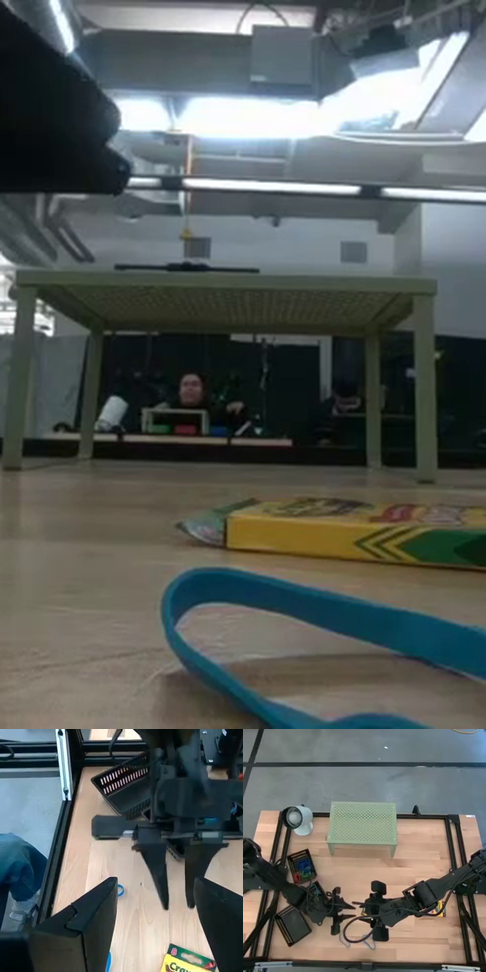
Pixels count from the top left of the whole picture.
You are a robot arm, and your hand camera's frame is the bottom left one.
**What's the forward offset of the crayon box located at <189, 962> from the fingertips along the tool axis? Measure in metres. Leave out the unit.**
0.139

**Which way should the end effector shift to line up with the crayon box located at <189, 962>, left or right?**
right

